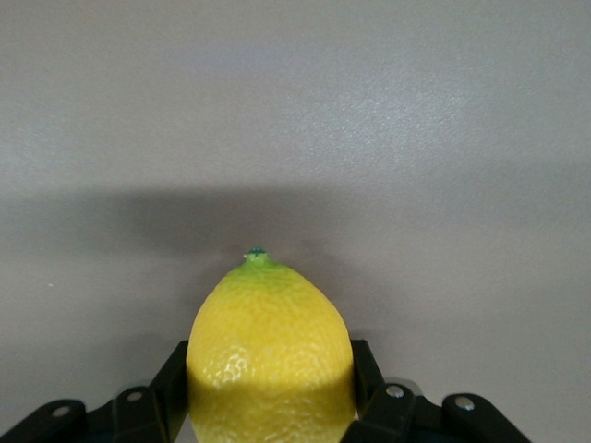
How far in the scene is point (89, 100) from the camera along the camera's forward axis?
14.1 cm

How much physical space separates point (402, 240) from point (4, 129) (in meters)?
0.169

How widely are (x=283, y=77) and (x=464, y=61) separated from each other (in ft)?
0.238

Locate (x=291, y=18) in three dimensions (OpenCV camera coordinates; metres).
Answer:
(-0.003, -0.079, 0.136)

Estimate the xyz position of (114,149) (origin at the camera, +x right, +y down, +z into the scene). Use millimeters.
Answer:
(-75, -30, 145)

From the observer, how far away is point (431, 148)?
0.482 feet

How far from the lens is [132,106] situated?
0.141 meters

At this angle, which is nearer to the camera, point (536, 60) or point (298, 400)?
point (298, 400)

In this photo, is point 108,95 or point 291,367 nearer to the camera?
point 291,367

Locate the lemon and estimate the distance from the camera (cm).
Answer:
[270, 355], 11.0 cm

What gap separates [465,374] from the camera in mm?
167

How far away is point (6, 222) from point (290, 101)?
0.427ft

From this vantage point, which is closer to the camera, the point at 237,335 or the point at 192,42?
the point at 237,335

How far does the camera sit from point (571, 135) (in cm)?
14.8

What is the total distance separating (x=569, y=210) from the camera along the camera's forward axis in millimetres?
154

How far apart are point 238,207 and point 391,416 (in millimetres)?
94

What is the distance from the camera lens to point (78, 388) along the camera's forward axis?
0.164m

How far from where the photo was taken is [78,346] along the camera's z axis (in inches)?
6.31
